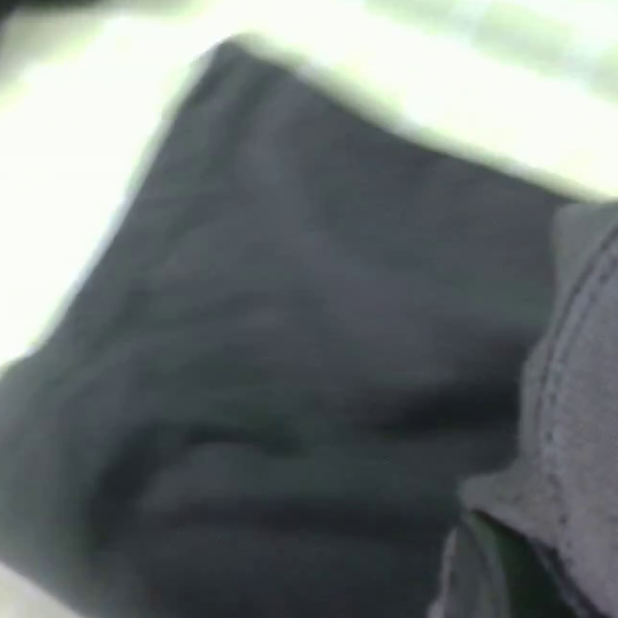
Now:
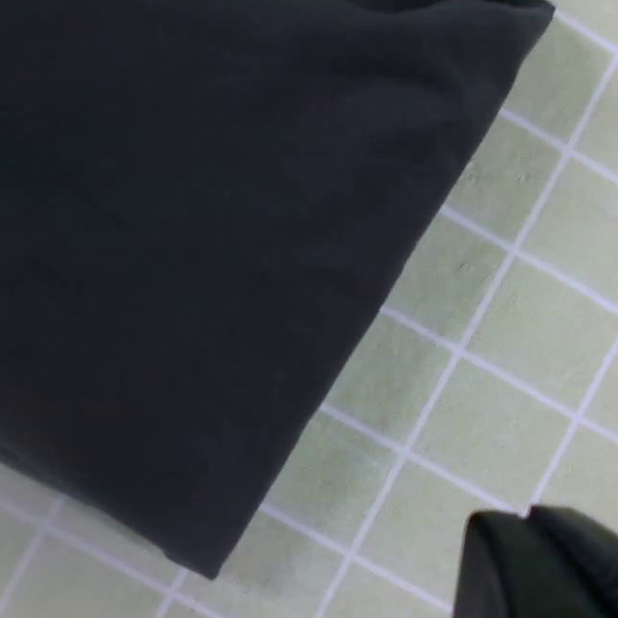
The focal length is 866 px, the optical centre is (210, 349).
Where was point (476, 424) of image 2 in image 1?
out of view
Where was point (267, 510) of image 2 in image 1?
out of view
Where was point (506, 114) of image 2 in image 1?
out of view
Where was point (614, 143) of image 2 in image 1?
out of view
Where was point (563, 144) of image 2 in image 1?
out of view
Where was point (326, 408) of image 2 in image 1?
out of view
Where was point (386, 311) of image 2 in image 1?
out of view
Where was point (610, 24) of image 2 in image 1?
out of view
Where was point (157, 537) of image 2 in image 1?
out of view
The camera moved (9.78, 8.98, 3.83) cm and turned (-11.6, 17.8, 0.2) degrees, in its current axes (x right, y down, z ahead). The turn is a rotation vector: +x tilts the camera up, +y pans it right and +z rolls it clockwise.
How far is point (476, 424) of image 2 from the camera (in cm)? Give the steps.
In image 1: out of view, so can't triangulate
Depth ≈ 29.4 cm
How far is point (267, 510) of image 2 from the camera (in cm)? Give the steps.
In image 1: out of view, so can't triangulate
Depth ≈ 28.8 cm
